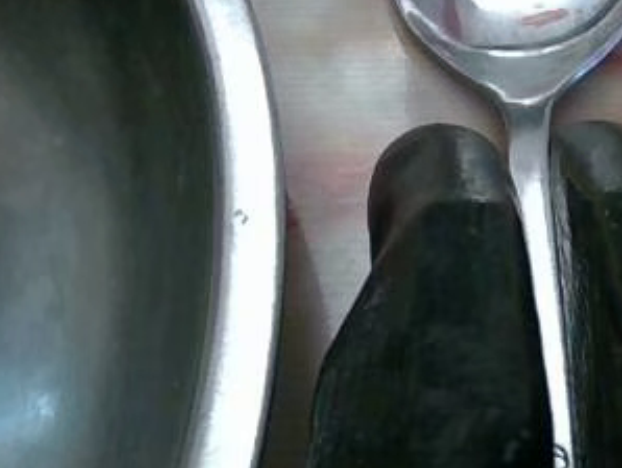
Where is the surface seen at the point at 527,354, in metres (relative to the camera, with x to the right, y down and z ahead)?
(0.016, 0.009, 0.061)

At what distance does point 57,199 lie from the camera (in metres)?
0.112

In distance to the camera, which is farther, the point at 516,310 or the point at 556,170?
the point at 556,170

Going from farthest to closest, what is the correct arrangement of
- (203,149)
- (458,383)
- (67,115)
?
(67,115) > (203,149) > (458,383)

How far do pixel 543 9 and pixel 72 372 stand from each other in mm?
82

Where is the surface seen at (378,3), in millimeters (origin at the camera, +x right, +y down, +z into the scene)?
(10, -35, 125)

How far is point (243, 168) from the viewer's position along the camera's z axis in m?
0.073

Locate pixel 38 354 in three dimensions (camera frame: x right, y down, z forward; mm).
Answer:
(-31, 14, 102)

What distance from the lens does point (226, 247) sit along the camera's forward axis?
70mm

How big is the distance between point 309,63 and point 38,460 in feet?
0.199

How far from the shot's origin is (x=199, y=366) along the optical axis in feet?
0.220

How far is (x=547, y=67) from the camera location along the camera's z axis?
0.119 m

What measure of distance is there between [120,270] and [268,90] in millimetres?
35

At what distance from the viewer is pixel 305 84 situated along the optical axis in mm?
117

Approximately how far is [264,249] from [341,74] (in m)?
0.054

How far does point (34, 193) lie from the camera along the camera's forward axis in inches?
4.47

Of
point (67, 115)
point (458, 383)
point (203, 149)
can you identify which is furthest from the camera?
point (67, 115)

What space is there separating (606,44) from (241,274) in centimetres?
7.8

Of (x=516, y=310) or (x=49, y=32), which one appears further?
(x=49, y=32)

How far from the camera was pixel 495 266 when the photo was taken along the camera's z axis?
0.067 m

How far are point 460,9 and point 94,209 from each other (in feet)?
0.199

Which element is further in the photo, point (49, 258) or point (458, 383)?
point (49, 258)

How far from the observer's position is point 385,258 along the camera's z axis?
0.239ft
